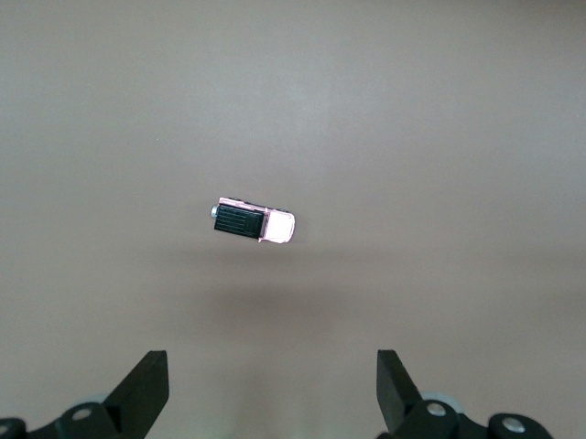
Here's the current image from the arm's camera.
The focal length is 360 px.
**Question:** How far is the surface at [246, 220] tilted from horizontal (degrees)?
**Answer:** 2

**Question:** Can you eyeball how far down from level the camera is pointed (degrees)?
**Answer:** 81

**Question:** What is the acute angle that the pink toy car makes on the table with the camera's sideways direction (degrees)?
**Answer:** 15

